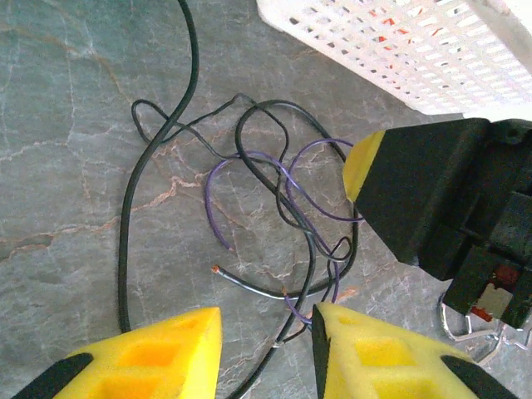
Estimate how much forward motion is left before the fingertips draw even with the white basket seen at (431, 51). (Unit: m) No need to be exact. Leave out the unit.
0.14
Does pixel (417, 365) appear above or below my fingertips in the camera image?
below
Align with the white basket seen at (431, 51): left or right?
right
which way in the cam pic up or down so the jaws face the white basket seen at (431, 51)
up
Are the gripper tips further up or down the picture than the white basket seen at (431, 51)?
down
